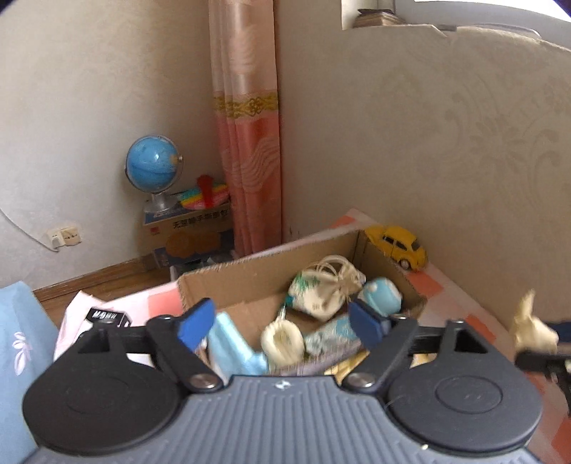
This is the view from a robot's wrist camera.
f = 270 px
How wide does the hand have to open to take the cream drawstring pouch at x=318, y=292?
about 0.080 m

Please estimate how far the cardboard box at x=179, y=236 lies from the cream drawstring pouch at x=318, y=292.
about 0.747 m

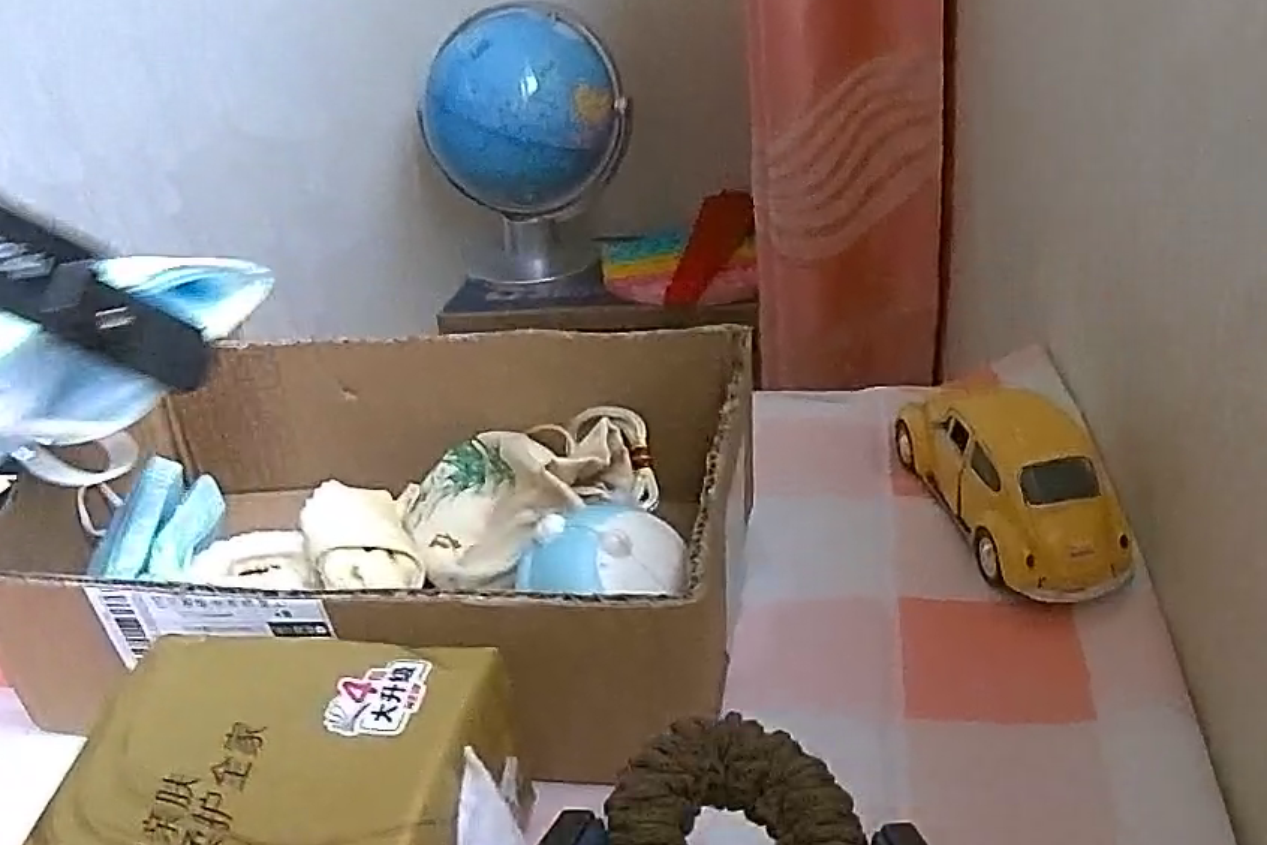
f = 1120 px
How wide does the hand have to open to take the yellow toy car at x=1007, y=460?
about 0.050 m

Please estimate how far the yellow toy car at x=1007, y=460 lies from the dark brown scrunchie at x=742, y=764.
about 0.232 m

